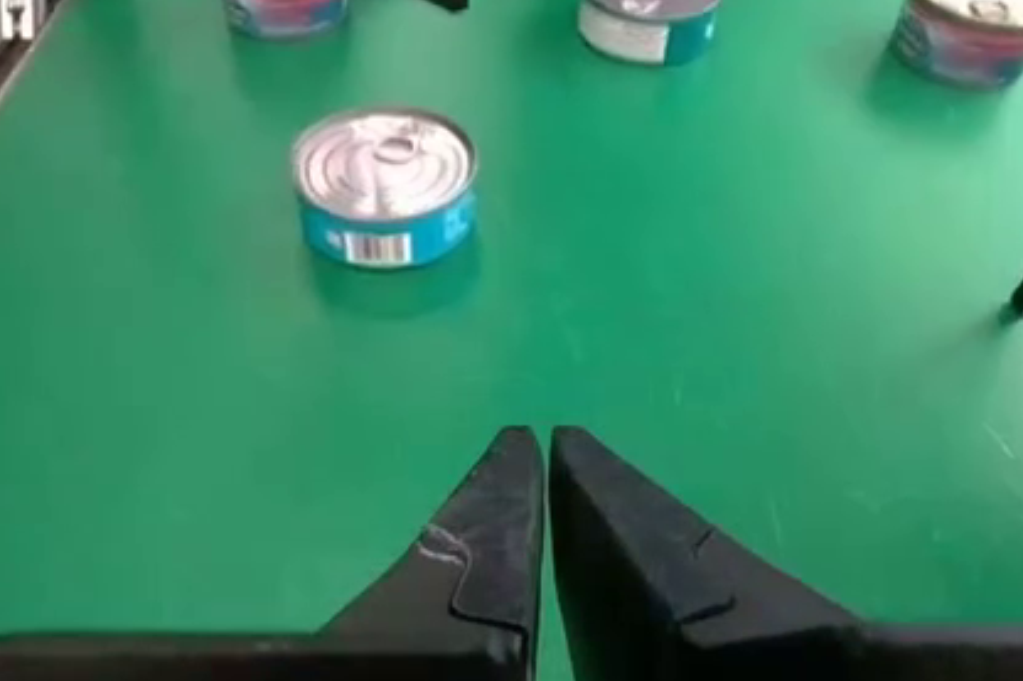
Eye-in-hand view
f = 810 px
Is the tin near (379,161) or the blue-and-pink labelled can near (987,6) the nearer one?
tin
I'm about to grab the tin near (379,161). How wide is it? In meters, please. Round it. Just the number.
0.08
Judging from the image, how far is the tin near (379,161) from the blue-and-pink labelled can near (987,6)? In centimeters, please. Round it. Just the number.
37
